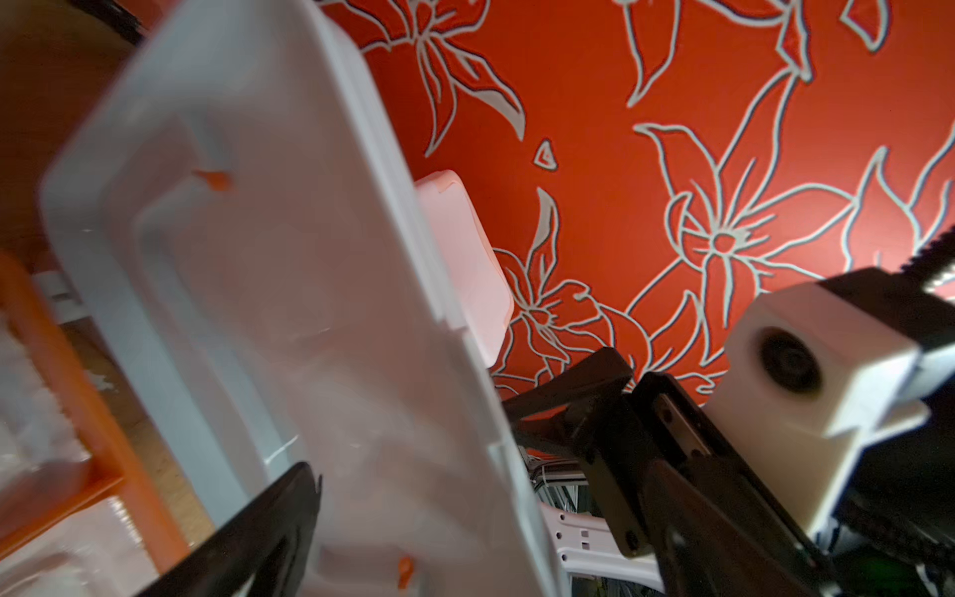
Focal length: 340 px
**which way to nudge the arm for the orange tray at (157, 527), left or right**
left

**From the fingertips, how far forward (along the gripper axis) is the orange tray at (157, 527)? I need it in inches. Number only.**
0.9

